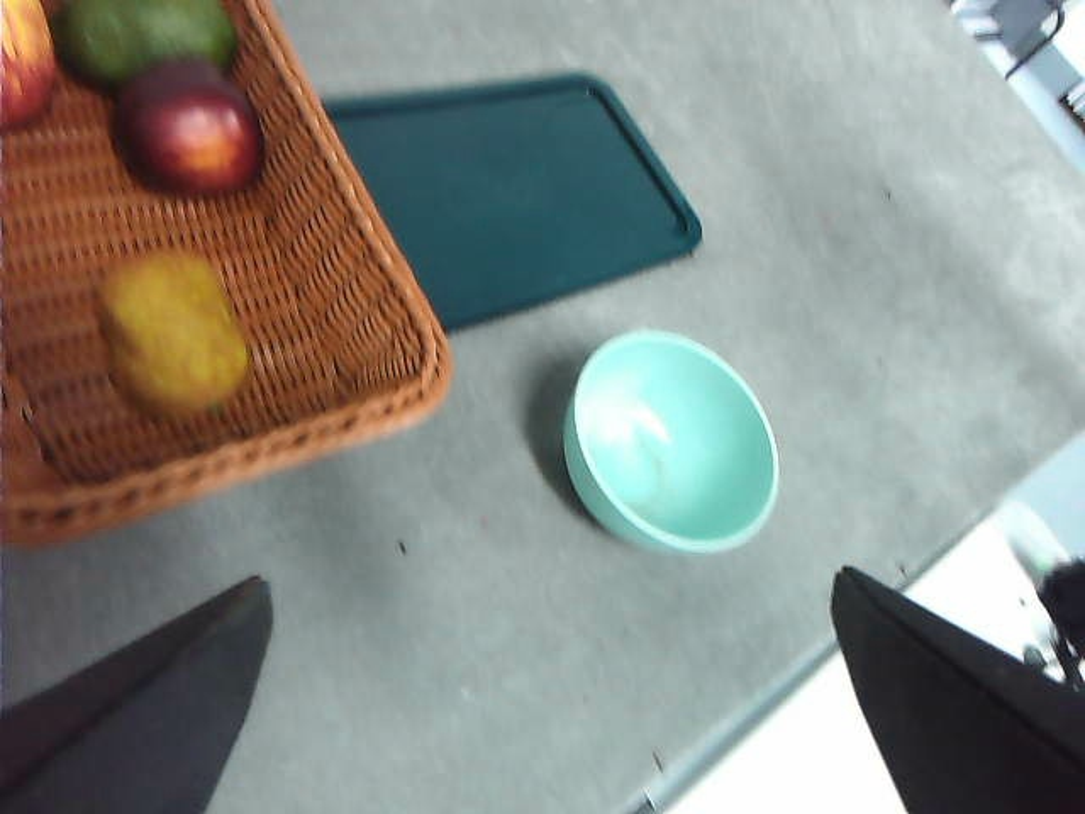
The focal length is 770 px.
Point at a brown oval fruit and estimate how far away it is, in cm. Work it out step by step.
Pixel: (175, 331)
Edges: (146, 254), (198, 412)
Size in pixels = √((198 - 146)² + (412 - 254)²) = 166 px
Actual size ≈ 6.9 cm
Depth = focal length · actual size / size in pixels = 770 · 6.9 / 166 = 32.0 cm
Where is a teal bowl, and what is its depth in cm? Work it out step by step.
Pixel: (673, 441)
Edges: (562, 428), (776, 453)
Size in pixels = √((776 - 562)² + (453 - 428)²) = 215 px
Actual size ≈ 12.0 cm
Depth = focal length · actual size / size in pixels = 770 · 12.0 / 215 = 43.0 cm
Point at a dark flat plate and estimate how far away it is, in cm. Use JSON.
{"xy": [500, 189], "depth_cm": 49.4}
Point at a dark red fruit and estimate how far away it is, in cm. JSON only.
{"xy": [189, 129], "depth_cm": 35.0}
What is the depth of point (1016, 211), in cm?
77.3
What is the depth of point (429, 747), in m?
0.333
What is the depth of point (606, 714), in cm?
37.0
